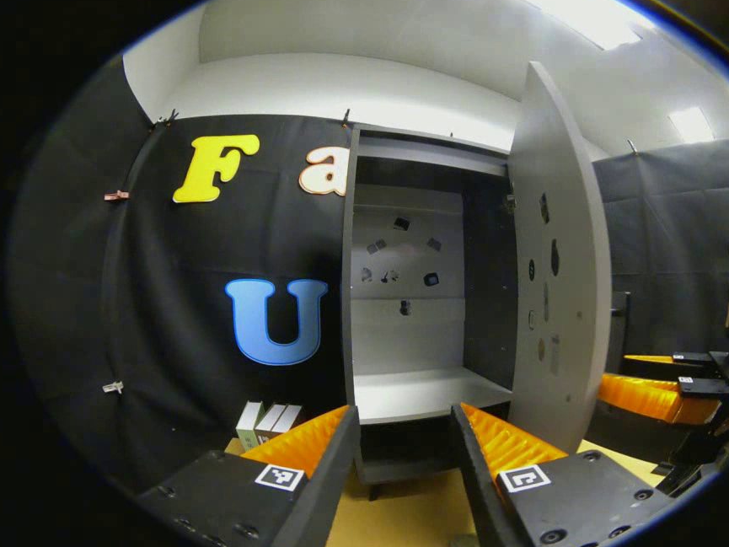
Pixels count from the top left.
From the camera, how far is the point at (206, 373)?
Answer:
roughly 77.0 cm
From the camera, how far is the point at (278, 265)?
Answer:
roughly 89.9 cm
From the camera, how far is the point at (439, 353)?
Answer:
roughly 77.5 cm
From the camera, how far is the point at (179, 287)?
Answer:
roughly 78.1 cm
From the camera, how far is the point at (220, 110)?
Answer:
roughly 91.7 cm
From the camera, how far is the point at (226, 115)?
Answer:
roughly 87.7 cm
